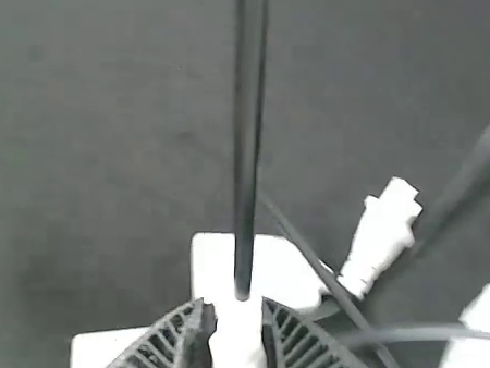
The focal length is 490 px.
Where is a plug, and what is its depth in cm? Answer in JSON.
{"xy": [383, 234], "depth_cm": 21.0}
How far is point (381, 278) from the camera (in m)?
0.220
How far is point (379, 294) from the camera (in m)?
0.217
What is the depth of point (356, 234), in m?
0.230
